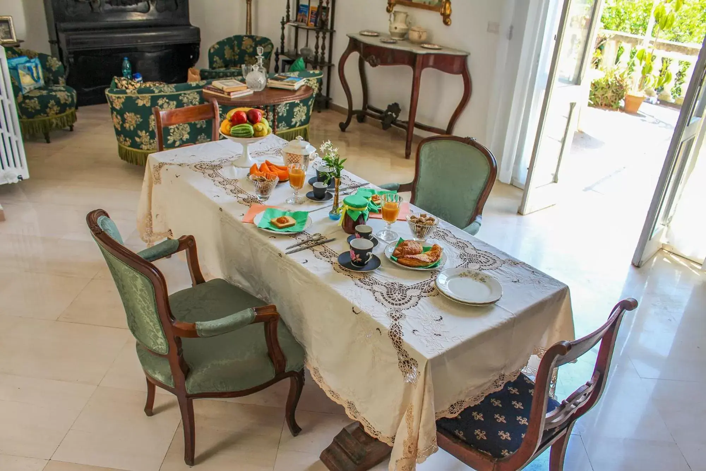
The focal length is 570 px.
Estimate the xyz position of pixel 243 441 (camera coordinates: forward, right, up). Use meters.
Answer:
(2.21, -0.42, -0.79)

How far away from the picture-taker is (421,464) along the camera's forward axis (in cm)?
218

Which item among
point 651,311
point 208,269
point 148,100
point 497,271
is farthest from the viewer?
point 148,100

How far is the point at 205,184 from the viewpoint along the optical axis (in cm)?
257

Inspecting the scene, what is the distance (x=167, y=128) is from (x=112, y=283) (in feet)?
4.74

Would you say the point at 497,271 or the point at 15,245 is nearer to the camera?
the point at 497,271

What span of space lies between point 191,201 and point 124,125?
2.02 meters

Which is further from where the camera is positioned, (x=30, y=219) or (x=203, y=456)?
(x=30, y=219)

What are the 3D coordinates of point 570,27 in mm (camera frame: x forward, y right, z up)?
(3744, 1415, 1357)

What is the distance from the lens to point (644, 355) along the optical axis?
288 centimetres

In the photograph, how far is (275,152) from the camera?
302 centimetres

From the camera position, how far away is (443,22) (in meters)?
5.04

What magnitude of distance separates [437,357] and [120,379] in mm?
1536

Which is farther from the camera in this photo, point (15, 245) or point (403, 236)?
point (15, 245)

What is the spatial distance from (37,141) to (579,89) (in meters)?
4.42

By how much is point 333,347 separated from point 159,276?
604mm

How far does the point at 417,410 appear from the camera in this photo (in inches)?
63.8

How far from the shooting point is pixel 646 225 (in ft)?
11.7

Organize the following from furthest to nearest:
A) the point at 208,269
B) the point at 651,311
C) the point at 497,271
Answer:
the point at 651,311
the point at 208,269
the point at 497,271

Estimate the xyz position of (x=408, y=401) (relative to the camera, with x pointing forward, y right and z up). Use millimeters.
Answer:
(1647, 159, -477)

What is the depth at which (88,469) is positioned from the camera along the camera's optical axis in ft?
6.73

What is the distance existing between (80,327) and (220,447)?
1051 millimetres

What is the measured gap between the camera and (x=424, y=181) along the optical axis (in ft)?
9.37
